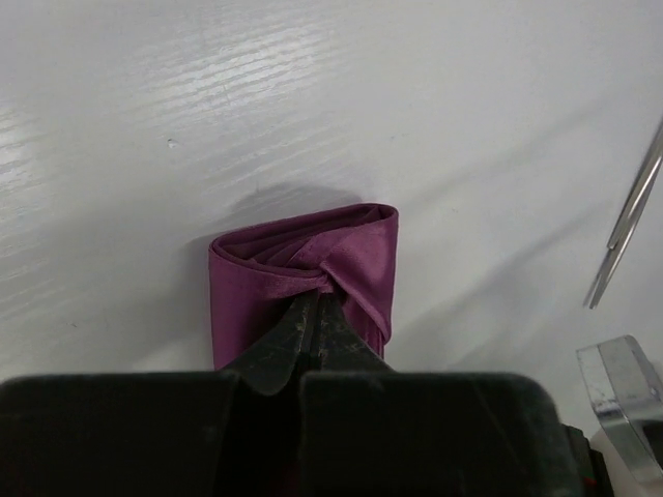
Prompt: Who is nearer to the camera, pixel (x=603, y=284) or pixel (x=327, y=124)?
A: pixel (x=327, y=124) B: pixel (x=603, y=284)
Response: A

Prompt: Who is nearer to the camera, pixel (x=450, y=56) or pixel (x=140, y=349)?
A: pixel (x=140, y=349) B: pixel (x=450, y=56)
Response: A

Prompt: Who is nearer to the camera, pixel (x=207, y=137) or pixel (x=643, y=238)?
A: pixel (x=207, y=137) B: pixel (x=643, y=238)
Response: A

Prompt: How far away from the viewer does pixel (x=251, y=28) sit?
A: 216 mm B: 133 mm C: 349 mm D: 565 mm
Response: B

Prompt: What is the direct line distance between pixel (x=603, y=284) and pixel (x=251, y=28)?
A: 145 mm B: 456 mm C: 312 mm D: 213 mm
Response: C

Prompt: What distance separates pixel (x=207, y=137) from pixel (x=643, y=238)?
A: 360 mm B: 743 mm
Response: A

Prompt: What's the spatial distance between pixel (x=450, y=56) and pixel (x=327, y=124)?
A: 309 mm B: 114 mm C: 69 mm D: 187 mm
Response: C

